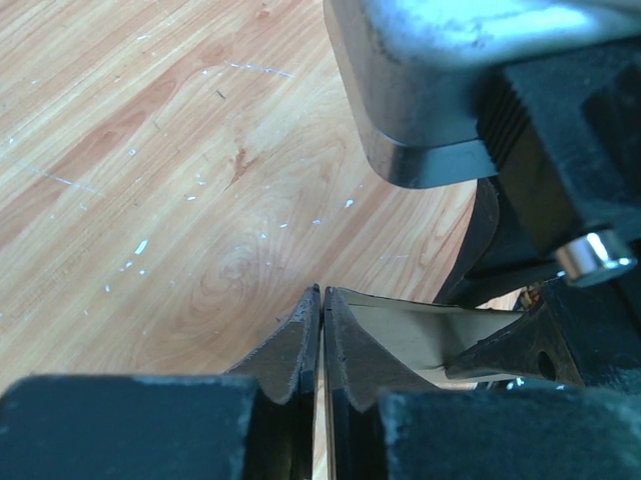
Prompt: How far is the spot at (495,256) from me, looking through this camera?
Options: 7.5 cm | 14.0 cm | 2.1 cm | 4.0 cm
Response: 14.0 cm

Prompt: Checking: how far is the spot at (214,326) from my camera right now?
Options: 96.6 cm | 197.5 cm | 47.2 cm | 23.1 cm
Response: 23.1 cm

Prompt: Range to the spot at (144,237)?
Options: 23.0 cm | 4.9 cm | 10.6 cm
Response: 23.0 cm

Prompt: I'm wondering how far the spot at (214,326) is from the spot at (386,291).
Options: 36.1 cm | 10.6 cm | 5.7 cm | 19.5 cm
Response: 10.6 cm

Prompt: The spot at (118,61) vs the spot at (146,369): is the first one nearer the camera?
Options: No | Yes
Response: No

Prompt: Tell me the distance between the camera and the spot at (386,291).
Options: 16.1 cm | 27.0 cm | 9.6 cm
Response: 27.0 cm

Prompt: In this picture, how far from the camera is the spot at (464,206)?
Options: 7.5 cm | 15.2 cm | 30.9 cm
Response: 30.9 cm

